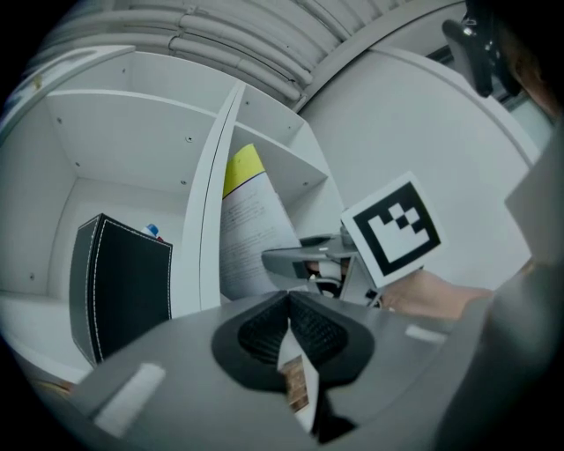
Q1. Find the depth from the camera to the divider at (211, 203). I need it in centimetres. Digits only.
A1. 11.7

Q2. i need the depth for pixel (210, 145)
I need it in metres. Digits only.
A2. 0.139

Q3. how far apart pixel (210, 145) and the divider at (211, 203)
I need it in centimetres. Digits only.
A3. 8.4

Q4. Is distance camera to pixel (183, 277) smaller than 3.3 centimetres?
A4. Nope

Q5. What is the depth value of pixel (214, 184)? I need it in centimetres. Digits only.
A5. 12.6

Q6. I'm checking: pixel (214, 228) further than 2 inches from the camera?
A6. Yep

